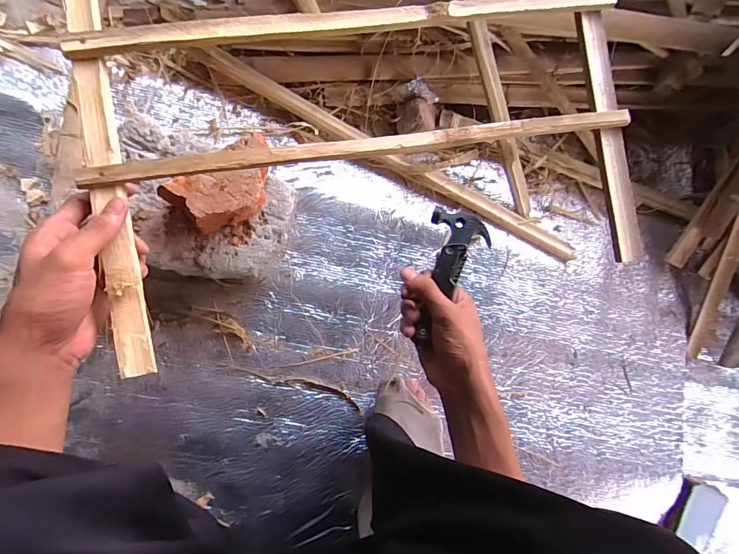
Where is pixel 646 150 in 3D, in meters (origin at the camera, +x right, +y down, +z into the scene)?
(0.446, -0.203, 0.648)

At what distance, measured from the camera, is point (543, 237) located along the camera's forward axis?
0.58 m

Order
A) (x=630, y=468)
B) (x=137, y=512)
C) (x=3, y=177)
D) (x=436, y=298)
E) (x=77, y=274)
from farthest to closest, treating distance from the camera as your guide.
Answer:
(x=630, y=468) > (x=3, y=177) > (x=436, y=298) > (x=77, y=274) > (x=137, y=512)

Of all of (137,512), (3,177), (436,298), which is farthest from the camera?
(3,177)

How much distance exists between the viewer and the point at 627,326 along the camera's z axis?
58.7 centimetres

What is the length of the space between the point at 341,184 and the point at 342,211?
0.04m

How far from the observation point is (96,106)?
12.88 inches

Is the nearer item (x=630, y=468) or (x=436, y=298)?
(x=436, y=298)

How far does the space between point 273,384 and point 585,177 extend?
21.31 inches

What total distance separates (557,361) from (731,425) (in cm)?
31.0

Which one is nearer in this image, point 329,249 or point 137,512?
point 137,512

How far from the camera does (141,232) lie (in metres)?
0.41

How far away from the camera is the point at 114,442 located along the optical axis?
0.47 m

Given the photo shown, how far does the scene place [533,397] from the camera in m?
0.56

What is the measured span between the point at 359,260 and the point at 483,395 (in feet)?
0.80

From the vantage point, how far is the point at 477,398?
0.38m

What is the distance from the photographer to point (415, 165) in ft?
1.80

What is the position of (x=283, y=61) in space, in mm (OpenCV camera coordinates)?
(-119, -296, 546)

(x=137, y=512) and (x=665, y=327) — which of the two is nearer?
(x=137, y=512)

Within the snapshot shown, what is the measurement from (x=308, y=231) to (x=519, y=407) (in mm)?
383

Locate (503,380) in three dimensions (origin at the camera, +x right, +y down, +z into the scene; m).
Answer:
(0.189, 0.145, 0.554)

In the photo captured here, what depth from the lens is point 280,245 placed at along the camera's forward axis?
450 mm

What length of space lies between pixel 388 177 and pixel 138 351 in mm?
386
